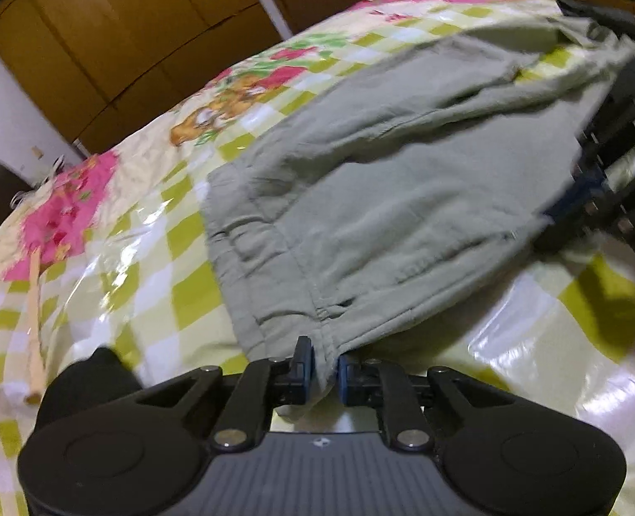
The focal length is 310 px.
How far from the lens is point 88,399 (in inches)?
7.54

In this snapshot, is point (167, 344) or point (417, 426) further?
point (167, 344)

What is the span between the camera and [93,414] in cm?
5.4

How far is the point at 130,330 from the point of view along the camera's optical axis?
0.879ft

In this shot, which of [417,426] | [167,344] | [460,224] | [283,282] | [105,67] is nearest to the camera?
[417,426]

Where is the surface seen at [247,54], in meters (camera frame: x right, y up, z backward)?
(-0.498, 1.461, -1.842)

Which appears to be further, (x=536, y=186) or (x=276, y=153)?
(x=276, y=153)

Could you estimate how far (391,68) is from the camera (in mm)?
364

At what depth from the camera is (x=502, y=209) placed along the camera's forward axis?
0.549 ft

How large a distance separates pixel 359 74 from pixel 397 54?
8.2 cm

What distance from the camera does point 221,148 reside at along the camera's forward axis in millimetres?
446

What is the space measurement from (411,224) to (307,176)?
0.107 m

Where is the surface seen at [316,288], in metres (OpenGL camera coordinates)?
(-0.001, -0.019, -0.190)

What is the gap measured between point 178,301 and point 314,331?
0.157 meters

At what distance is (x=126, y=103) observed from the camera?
5.452 ft

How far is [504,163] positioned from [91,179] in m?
1.081

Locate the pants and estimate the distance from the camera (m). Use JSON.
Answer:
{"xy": [386, 192], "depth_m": 0.216}

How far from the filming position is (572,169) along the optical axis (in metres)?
0.167
